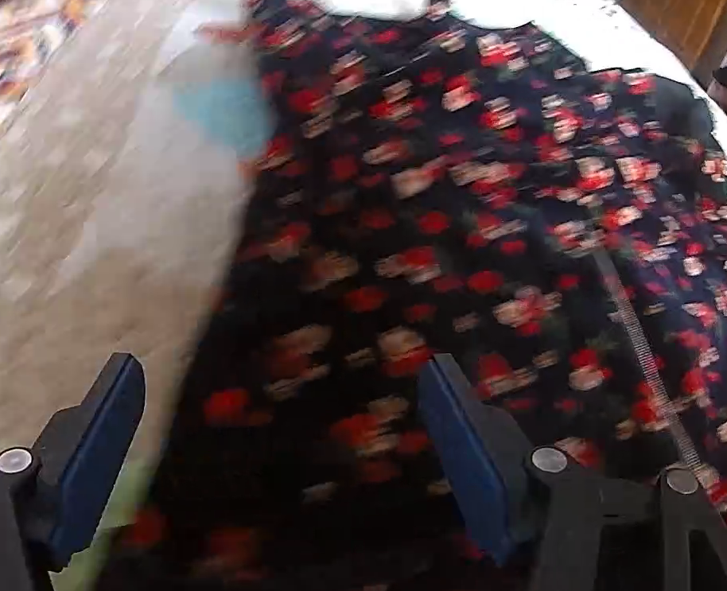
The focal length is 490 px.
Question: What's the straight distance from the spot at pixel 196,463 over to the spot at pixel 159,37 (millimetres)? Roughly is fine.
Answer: 317 mm

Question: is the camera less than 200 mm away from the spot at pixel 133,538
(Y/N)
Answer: Y

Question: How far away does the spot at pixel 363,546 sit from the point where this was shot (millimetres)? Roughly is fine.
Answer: 154 mm

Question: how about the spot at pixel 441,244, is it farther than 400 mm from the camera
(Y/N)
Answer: N

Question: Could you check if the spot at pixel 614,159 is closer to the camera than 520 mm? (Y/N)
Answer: Y

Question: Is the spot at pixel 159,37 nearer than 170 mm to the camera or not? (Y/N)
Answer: N

